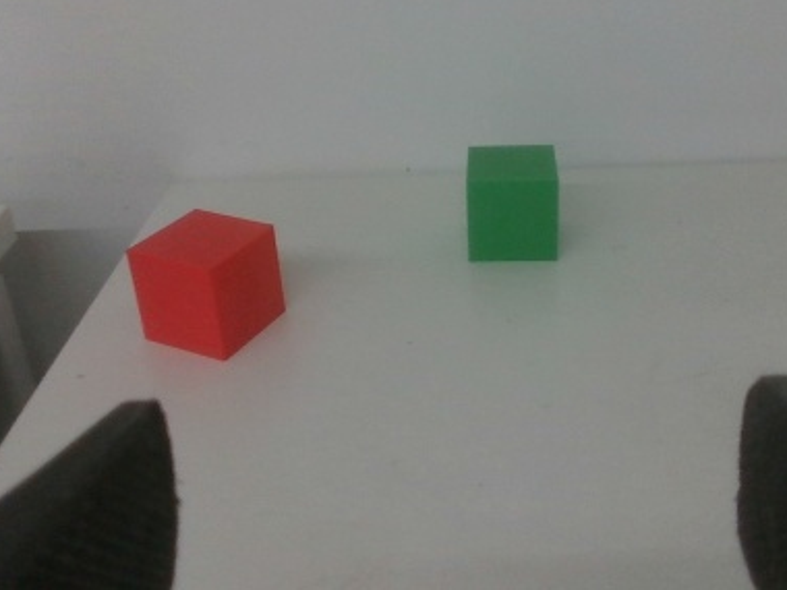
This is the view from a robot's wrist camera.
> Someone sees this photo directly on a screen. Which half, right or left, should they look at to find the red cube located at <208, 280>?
Left
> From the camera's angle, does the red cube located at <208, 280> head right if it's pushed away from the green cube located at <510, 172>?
No
